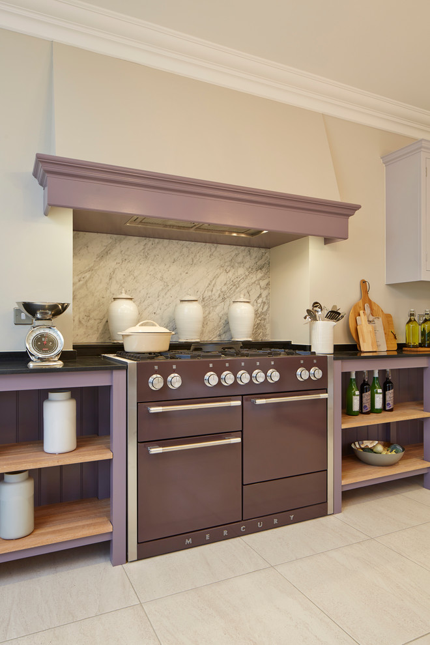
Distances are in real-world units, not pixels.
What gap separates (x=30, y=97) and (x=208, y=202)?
1.09m

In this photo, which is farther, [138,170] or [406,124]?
[406,124]

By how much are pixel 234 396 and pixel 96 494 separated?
94 cm

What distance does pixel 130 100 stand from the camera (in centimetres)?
242

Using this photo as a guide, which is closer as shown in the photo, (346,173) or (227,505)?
(227,505)

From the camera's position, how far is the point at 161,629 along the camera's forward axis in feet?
4.97

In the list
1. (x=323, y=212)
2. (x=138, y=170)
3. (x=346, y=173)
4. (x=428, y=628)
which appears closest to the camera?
(x=428, y=628)

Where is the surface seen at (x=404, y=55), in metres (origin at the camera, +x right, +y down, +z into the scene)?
(1.21, -1.71, 2.71)

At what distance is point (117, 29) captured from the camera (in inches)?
94.6

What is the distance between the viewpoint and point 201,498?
210 centimetres

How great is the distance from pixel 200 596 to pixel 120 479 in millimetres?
590

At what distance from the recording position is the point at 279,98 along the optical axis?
2.94 meters

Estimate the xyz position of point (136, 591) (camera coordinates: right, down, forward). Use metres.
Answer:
(-0.32, 1.10, 1.73)

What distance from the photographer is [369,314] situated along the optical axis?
3182mm

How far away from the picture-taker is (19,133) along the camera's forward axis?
7.30ft

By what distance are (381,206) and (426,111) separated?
0.87 metres

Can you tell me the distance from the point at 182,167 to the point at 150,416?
56.0 inches

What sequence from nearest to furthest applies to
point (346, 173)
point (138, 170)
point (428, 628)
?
point (428, 628)
point (138, 170)
point (346, 173)

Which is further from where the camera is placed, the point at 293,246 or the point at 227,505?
the point at 293,246

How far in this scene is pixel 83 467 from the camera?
90.1 inches

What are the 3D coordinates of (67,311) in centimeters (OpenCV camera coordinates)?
(-80, -6, 228)

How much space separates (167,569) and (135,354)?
1.02 m

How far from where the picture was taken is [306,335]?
2887 millimetres
